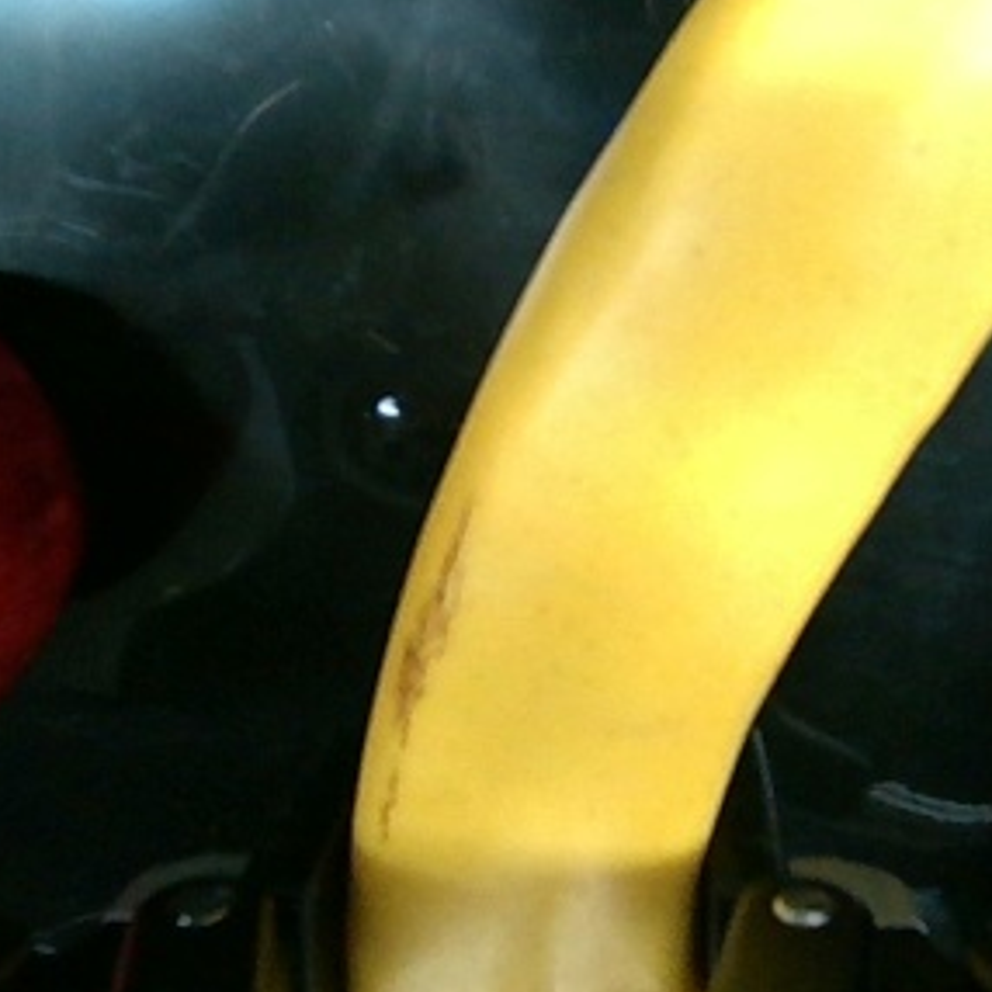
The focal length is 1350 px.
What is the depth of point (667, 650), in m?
0.12
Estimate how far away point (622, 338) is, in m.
0.11
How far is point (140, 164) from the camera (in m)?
0.21
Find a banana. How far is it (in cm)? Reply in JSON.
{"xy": [820, 293], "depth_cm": 10.8}
